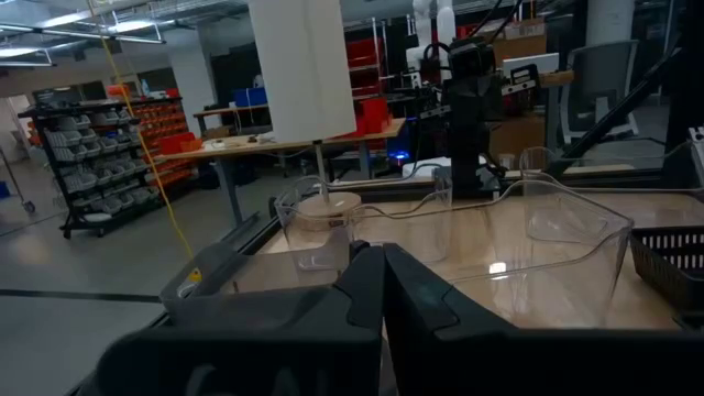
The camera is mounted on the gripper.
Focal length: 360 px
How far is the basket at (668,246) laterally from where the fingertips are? Roughly 0.338 metres to the right for the basket at (668,246).
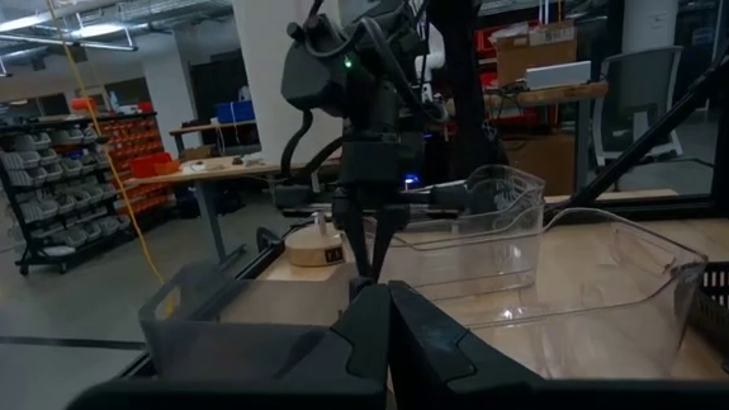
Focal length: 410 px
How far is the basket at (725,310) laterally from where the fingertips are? Roughly 0.296 metres to the right for the basket at (725,310).
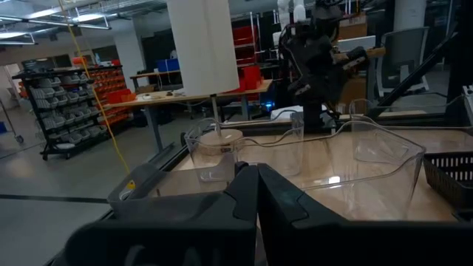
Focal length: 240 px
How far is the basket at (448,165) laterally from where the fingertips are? Roughly 0.338 metres to the right for the basket at (448,165).
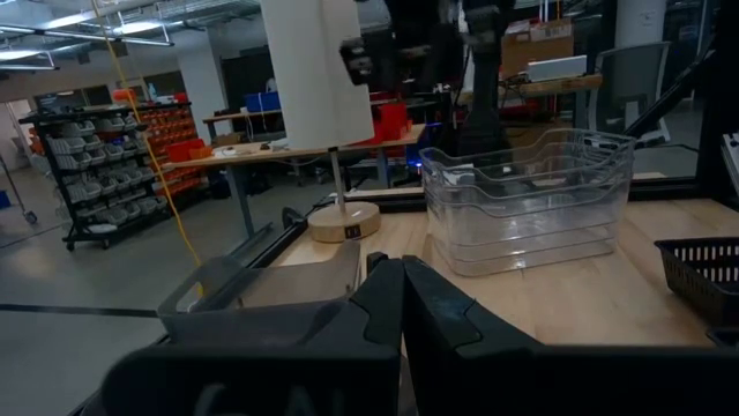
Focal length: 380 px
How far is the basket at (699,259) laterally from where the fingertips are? Roughly 0.337 metres to the right for the basket at (699,259).
